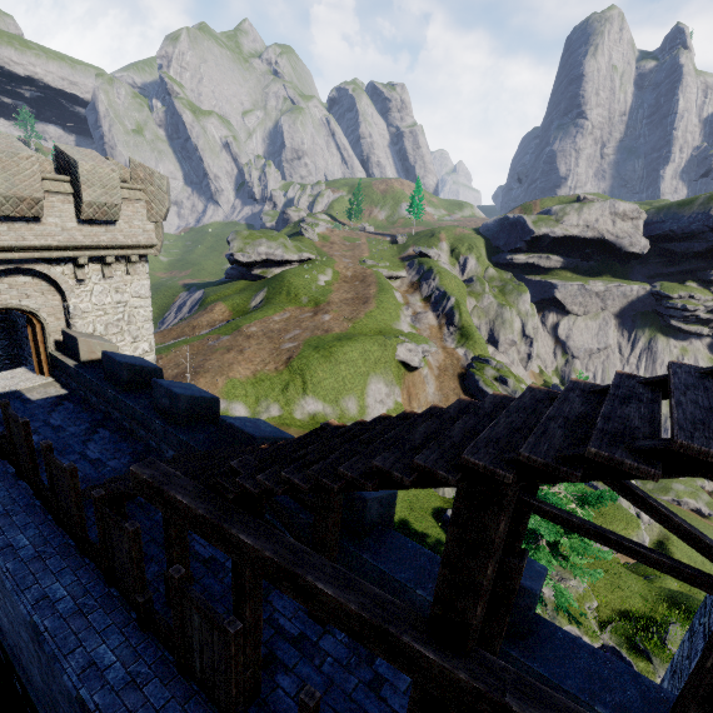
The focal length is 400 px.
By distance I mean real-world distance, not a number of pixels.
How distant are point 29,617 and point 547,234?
246ft

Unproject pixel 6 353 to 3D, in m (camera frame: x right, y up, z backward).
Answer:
(-17.44, 0.14, -20.44)

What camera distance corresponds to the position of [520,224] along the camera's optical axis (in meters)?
69.8

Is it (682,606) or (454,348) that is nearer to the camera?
(682,606)

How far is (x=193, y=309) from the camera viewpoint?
2430 inches

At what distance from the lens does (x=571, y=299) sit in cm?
6756

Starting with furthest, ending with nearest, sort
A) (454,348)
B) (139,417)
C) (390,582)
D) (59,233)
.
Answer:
(454,348) > (59,233) > (139,417) > (390,582)

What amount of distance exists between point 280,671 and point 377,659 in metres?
1.55

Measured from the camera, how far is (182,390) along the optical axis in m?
10.8

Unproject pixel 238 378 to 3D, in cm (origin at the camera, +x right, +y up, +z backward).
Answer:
(-1087, -204, -3714)

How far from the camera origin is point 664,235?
66.7 metres

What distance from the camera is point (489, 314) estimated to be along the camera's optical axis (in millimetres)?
62971

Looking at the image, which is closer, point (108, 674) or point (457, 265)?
point (108, 674)

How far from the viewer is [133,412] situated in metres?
11.7

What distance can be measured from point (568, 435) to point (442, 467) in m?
0.86

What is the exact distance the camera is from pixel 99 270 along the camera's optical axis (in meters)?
15.6

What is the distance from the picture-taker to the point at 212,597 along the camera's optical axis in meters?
7.32

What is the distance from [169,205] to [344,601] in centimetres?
1768

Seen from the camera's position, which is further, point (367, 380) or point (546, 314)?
point (546, 314)

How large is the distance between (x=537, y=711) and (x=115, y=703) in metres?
4.94

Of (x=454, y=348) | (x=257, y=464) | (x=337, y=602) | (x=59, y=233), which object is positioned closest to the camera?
(x=337, y=602)

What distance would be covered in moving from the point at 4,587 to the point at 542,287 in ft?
246

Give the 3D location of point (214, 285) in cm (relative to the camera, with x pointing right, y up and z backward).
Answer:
(-2308, 1147, -6599)
